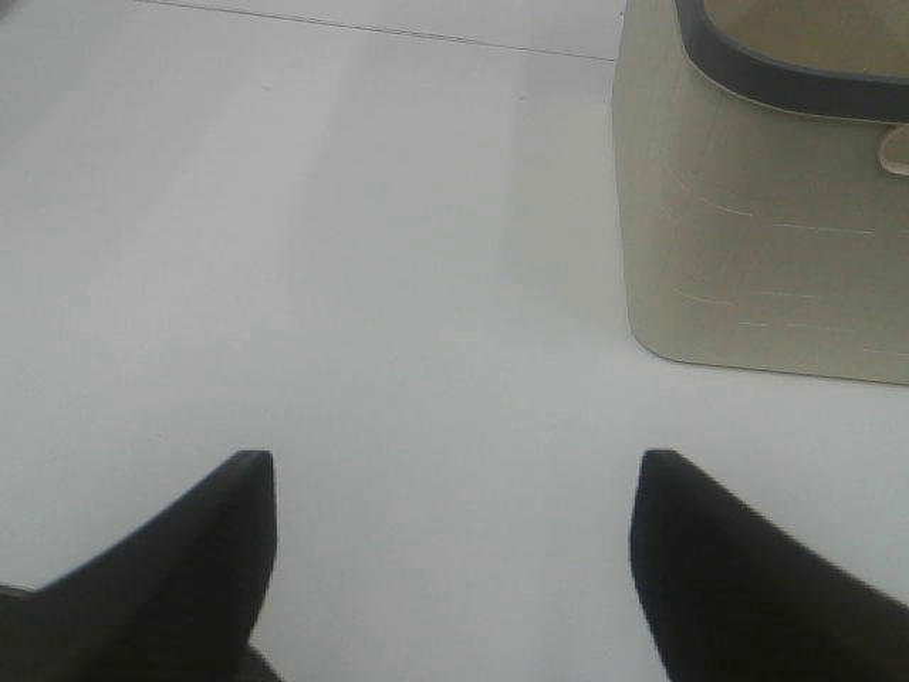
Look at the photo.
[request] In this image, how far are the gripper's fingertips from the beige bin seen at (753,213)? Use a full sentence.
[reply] The gap from the gripper tips to the beige bin seen at (753,213) is around 29.0 centimeters.
